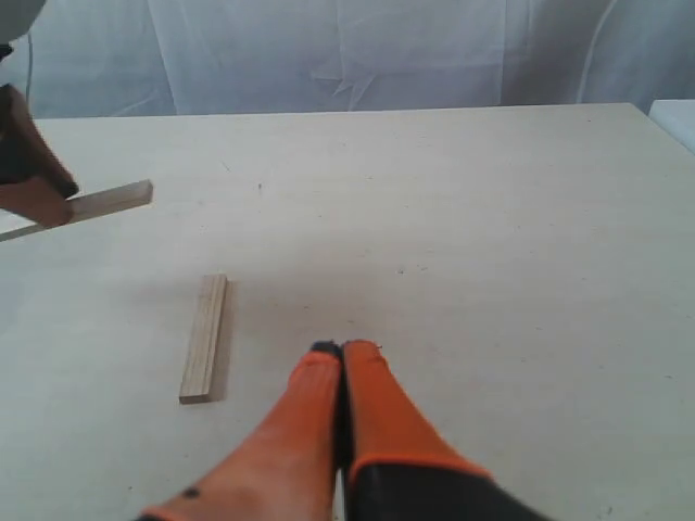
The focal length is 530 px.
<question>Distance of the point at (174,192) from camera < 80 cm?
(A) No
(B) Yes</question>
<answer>(B)</answer>
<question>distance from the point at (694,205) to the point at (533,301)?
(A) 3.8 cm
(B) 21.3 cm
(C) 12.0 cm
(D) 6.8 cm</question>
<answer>(B)</answer>
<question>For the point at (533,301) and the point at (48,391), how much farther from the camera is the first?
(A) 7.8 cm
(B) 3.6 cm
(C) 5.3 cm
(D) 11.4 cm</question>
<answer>(C)</answer>
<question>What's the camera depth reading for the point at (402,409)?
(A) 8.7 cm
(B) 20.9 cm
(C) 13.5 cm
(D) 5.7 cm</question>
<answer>(A)</answer>
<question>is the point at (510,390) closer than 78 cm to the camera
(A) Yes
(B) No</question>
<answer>(A)</answer>
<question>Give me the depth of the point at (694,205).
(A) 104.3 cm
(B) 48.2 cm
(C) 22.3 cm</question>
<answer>(B)</answer>
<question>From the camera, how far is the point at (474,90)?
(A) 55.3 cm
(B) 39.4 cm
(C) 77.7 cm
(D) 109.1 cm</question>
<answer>(C)</answer>
